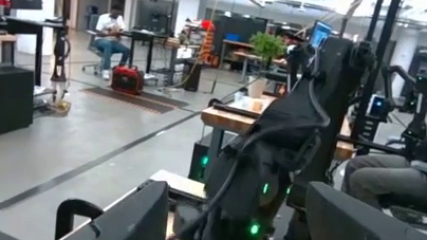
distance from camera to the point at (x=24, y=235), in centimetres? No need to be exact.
182 cm.

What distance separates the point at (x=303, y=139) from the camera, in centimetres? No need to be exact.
39 cm.

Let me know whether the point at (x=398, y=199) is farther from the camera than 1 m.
Yes.

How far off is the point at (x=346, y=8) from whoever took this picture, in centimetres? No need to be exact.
477 cm.

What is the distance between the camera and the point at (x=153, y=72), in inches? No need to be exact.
228 in.

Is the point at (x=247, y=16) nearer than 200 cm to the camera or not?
No.

